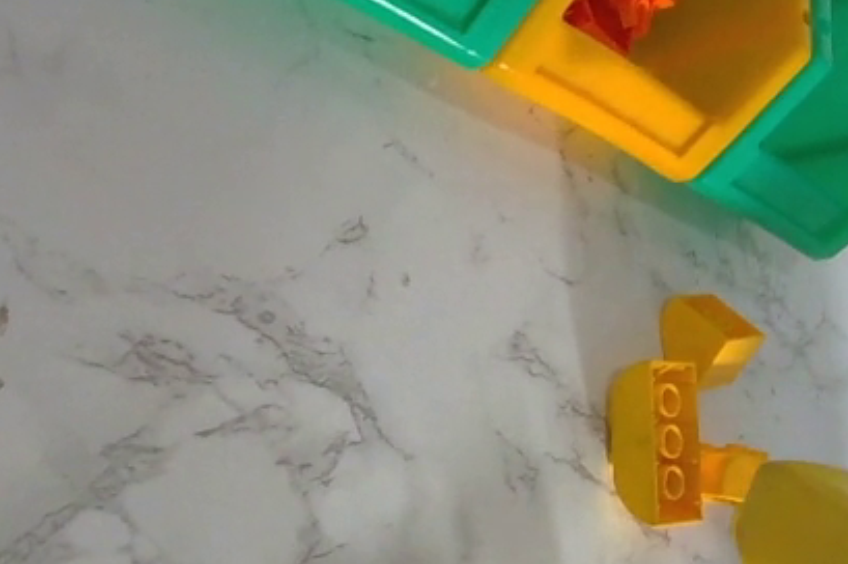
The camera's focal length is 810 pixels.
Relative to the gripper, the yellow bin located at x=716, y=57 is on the right.
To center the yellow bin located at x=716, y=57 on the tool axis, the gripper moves 156 millimetres right and 24 millimetres down.
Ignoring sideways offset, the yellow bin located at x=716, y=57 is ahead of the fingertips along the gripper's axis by 264 millimetres.
